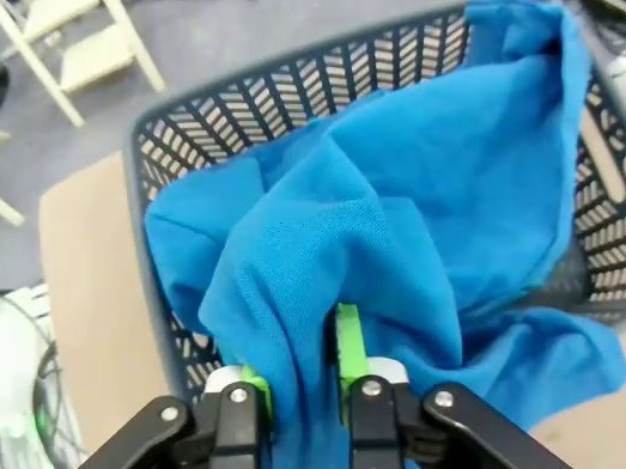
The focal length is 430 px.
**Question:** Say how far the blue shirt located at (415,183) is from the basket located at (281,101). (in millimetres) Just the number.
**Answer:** 144

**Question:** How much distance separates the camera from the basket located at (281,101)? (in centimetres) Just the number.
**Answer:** 28.6

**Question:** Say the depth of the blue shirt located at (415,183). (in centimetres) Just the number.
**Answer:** 17.8

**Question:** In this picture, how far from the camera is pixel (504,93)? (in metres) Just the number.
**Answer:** 0.177

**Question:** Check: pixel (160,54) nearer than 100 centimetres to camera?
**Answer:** No

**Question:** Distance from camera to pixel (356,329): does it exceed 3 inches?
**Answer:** Yes

